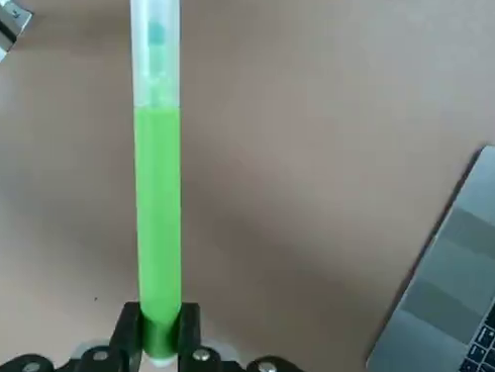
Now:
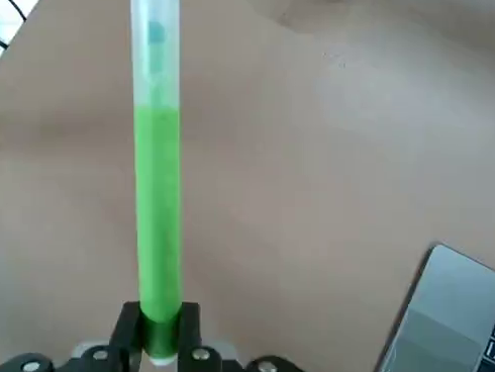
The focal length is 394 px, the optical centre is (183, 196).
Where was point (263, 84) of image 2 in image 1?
out of view
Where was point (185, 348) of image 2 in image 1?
on the gripper
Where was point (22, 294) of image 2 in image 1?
[73, 187]
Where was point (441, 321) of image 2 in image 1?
[484, 220]
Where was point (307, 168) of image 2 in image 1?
[359, 67]
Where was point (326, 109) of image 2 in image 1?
[382, 7]
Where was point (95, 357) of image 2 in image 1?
on the gripper
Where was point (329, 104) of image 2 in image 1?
[385, 1]
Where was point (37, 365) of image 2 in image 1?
on the gripper
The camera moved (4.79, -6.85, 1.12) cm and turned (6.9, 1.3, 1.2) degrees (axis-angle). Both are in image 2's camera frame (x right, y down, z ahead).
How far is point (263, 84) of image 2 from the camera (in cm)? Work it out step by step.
In image 1: out of view, so can't triangulate
Estimated depth ~ 50.9 cm
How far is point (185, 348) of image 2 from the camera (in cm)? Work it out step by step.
In image 1: it moves with the camera, so can't triangulate
Estimated depth ~ 11.6 cm
